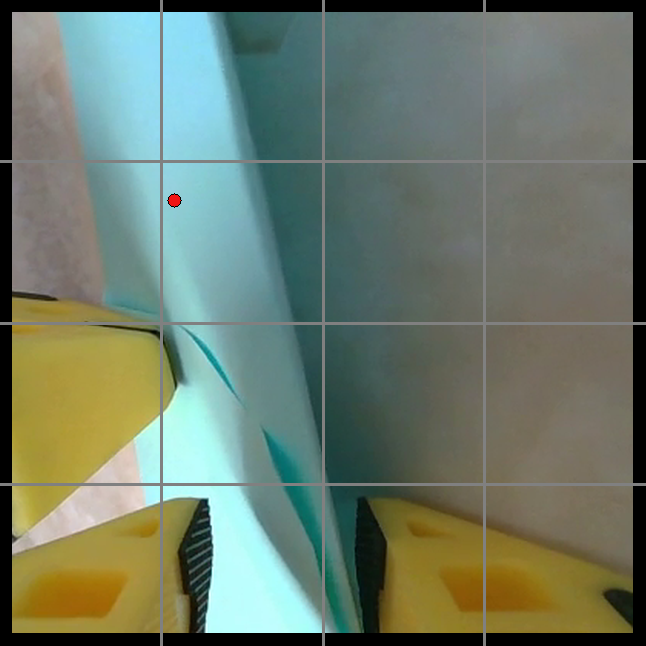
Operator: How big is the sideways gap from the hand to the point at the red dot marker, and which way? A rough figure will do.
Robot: 2 cm to the left
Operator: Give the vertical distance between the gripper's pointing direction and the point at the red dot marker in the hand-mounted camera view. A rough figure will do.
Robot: 4 cm up
